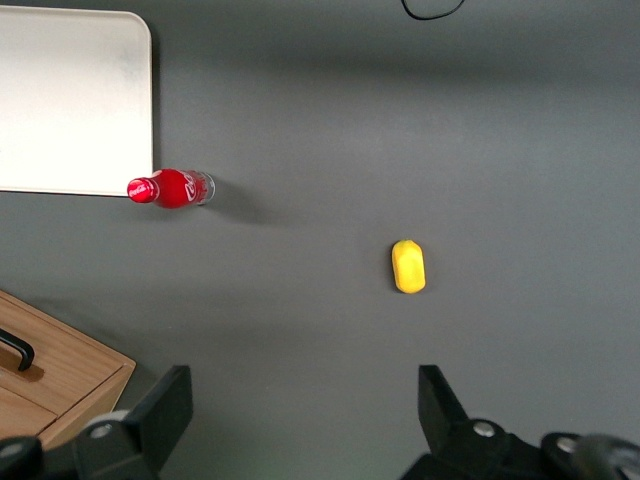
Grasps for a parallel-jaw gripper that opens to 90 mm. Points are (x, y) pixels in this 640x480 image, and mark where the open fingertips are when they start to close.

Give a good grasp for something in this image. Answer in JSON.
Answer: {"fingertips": [[157, 167], [161, 210]]}

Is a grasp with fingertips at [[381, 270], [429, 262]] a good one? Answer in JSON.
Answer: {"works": true}

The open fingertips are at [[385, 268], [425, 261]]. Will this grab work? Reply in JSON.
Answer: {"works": true}

